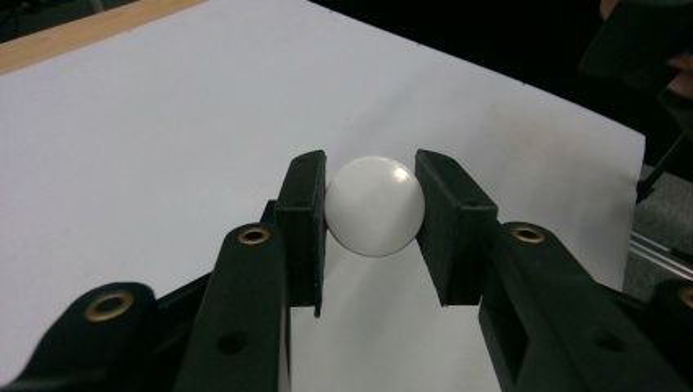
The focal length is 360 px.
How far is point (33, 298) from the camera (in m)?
0.193
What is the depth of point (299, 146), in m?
0.286
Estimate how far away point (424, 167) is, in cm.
8.5
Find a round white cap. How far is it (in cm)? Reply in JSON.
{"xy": [375, 203], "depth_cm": 8.3}
